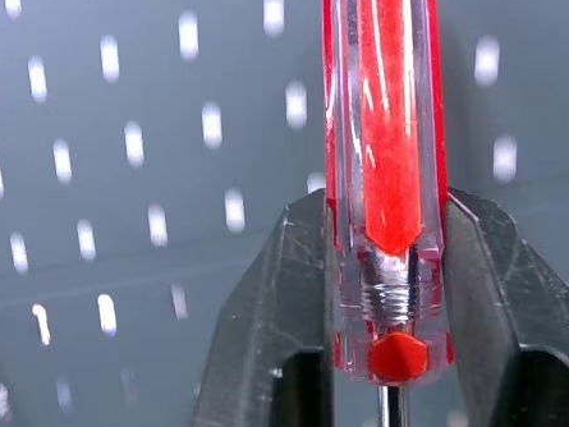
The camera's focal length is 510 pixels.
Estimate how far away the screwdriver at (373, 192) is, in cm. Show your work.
Real size ≈ 2.2 cm
Edges: (326, 194), (446, 191)
Size in the image = √((446 - 326)² + (194 - 191)²) = 120 px
Depth = focal length · real size / size in the image = 510 · 2.2 / 120 = 9.3 cm
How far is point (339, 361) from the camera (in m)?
0.09
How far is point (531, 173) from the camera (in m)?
0.13
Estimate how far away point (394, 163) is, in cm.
8.8
